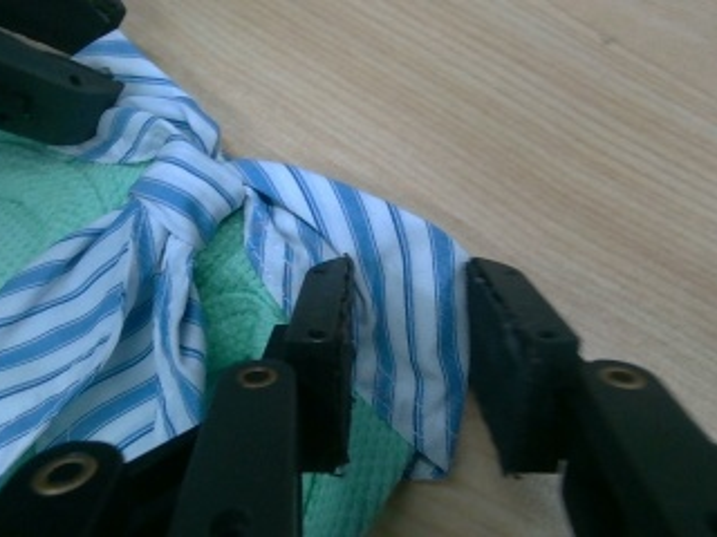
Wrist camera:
**How far away does the point at 677,25 sit from the point where this was shot?
Options: 10.3 inches | 2.6 inches | 5.1 inches**
5.1 inches

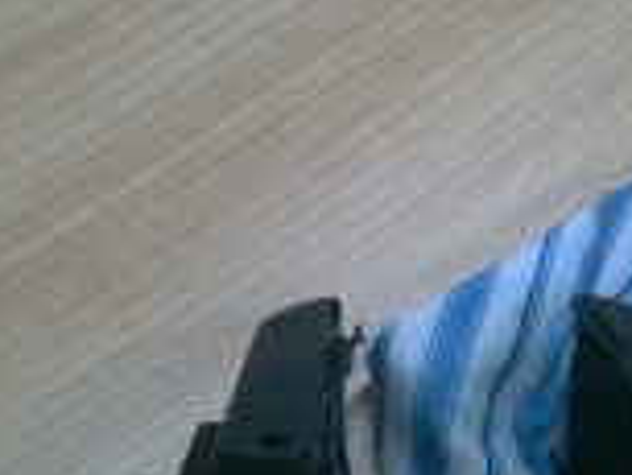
**How far away does the point at 278,88 sit from the point where this was shot?
Options: 2.9 inches | 1.6 inches | 5.3 inches | 0.9 inches**
5.3 inches

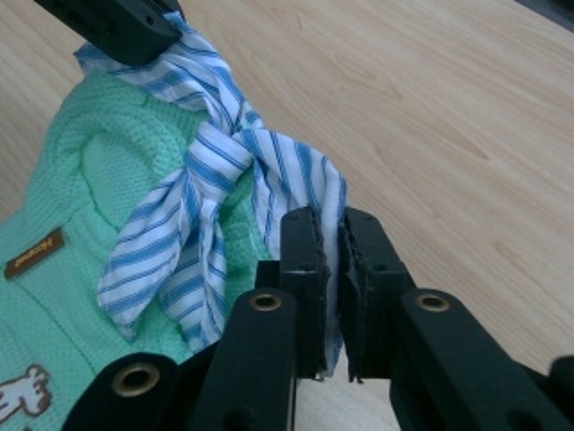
**How far away does the point at 347,47 sit from the point where this was shot?
Options: 11.7 inches | 25.4 inches | 5.4 inches**
11.7 inches

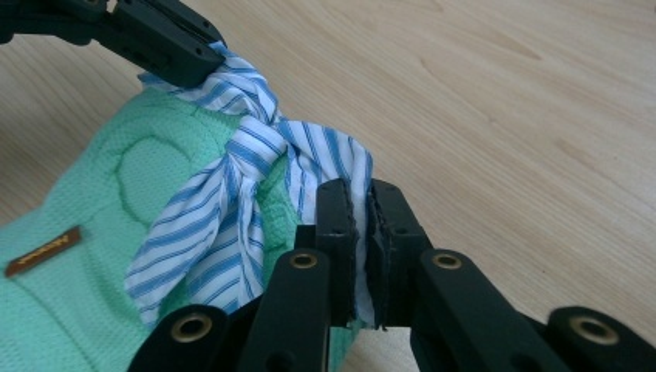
**How far away does the point at 174,117 sit from the point where this was shot?
Options: 6.0 inches | 2.9 inches | 1.4 inches | 12.2 inches**
6.0 inches

